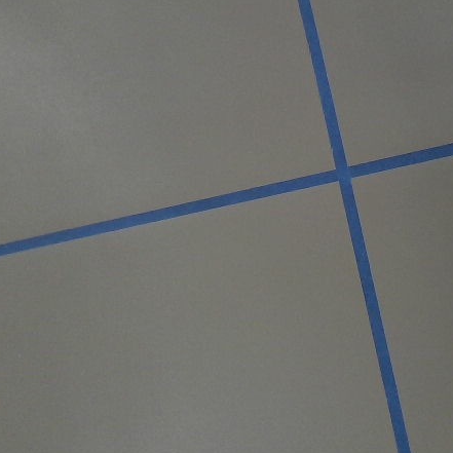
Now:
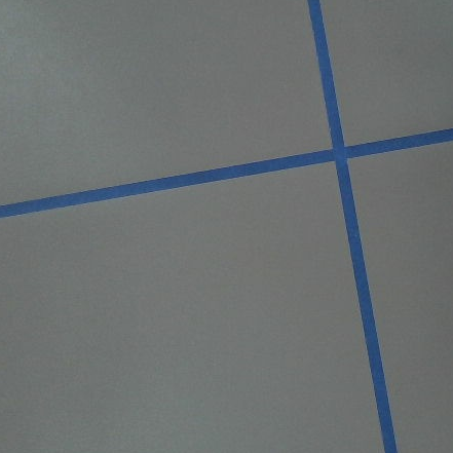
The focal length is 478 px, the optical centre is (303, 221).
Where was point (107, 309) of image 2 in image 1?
[126, 335]
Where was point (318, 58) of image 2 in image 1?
[318, 78]
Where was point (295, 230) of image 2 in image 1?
[302, 252]
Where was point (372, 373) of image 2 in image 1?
[385, 390]
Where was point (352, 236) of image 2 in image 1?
[360, 255]
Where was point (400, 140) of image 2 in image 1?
[403, 156]
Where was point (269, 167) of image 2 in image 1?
[274, 191]
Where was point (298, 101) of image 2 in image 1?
[299, 123]
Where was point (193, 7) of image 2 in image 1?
[192, 36]
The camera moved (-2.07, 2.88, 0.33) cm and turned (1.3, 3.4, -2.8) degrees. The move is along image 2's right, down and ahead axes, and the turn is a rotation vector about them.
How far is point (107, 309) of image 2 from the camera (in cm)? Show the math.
Match in image 1: (126, 335)
Lens distortion: small
With the camera's turn undone = (126, 335) rotated by (-1.3, -3.4, 2.8) degrees = (86, 340)
Shift in y = 340 - 309 = 31 px
Pixels from centre = 340 - 221 = 119 px
Depth = (focal length * move down - pixels from centre * move ahead) / shift = (478 * 2.88 - 119 * 0.33) / 31 = (1376.64 - 39.27) / 31 = 1337.37 / 31 = 43.1 cm
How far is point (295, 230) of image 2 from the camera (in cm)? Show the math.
Match in image 1: (302, 252)
Lens distortion: small
With the camera's turn undone = (302, 252) rotated by (-1.3, -3.4, 2.8) degrees = (272, 262)
Shift in y = 262 - 230 = 32 px
Pixels from centre = 262 - 221 = 41 px
Depth = (focal length * move down - pixels from centre * move ahead) / shift = (478 * 2.88 - 41 * 0.33) / 32 = (1376.64 - 13.53) / 32 = 1363.11 / 32 = 42.6 cm
